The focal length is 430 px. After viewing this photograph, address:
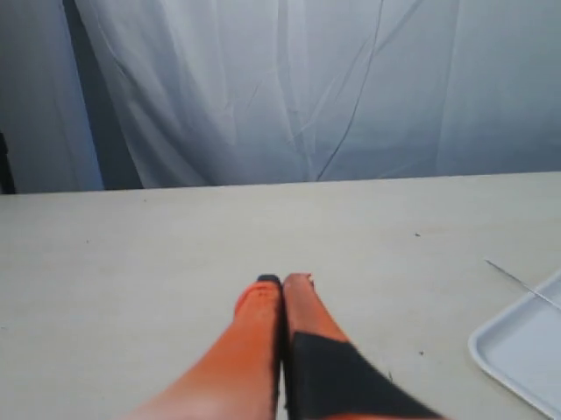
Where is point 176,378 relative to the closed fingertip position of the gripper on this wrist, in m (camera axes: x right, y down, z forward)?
(-0.091, 0.131, 0.256)

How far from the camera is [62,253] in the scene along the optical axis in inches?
21.85

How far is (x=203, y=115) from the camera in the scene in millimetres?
844

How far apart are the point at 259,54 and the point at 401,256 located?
45.2 cm

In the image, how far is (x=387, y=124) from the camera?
0.833m

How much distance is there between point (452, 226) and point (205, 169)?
52.6cm

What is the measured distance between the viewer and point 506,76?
79.5 cm

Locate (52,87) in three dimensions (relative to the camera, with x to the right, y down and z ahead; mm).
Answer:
(-478, -217, 917)

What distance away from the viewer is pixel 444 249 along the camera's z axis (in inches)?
21.26

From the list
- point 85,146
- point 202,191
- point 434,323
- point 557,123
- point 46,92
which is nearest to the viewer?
point 434,323

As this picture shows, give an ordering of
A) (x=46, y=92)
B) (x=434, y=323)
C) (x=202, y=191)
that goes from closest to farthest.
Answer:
(x=434, y=323)
(x=202, y=191)
(x=46, y=92)

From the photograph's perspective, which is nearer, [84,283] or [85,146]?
[84,283]

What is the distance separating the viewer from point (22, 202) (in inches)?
27.17

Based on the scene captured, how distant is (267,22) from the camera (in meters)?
0.756

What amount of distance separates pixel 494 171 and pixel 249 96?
20.28 inches

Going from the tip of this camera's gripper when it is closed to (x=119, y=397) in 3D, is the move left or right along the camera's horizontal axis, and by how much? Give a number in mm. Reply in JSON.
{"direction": "left", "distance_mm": 133}

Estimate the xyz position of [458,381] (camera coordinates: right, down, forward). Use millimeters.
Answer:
(151, 161, 367)

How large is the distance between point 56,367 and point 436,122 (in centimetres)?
73.0

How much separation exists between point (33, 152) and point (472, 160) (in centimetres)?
96.3

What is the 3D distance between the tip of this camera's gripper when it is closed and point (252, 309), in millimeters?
27

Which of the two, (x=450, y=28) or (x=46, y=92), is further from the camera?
(x=46, y=92)

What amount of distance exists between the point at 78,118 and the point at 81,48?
17.5cm

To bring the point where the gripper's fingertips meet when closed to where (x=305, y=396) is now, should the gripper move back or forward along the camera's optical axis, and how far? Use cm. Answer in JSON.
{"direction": "back", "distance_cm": 5.5}

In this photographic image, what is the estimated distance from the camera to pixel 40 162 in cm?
103.3

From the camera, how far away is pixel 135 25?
2.601ft

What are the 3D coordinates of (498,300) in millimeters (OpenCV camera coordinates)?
(229, 115, 456)
